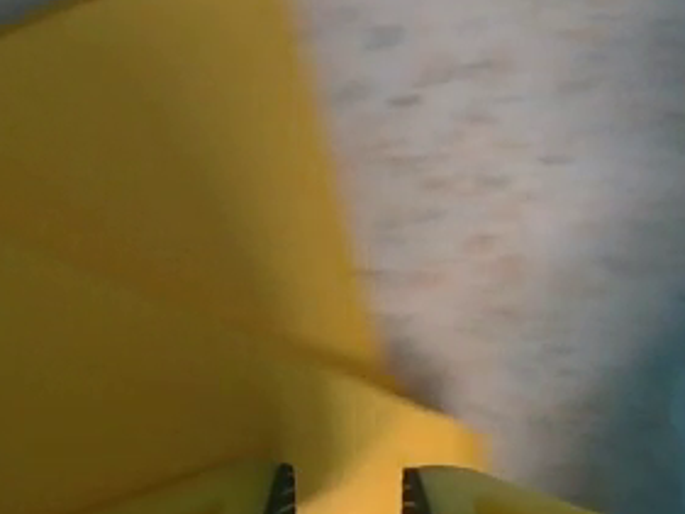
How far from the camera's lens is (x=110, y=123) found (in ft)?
0.269

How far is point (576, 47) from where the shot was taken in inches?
5.04

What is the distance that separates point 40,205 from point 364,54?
4.0 centimetres

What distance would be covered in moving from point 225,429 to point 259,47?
0.039m

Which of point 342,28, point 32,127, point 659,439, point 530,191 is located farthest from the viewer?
point 659,439

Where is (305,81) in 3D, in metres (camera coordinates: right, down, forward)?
(-0.004, -0.018, 0.097)

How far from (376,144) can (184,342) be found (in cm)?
3.2

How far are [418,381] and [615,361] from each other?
0.048 metres

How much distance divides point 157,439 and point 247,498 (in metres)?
0.015

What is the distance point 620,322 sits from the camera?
0.508 ft

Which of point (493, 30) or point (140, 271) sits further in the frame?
point (493, 30)

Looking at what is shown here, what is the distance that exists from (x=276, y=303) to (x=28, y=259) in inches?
1.17

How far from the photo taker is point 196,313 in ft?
0.304

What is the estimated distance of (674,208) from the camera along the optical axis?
15.7 centimetres

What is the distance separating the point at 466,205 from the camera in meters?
0.121

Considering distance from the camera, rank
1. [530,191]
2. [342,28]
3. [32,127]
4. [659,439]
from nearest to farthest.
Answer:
[32,127]
[342,28]
[530,191]
[659,439]

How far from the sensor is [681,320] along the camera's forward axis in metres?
0.168

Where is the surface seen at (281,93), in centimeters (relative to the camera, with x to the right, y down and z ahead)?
(-0.6, -1.6, 9.4)

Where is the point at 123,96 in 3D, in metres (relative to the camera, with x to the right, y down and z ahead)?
(-0.019, -0.014, 0.082)

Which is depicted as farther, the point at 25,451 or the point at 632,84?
the point at 632,84

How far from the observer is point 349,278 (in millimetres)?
109

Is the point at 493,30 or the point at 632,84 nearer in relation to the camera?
the point at 493,30

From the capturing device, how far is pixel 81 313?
8.4cm
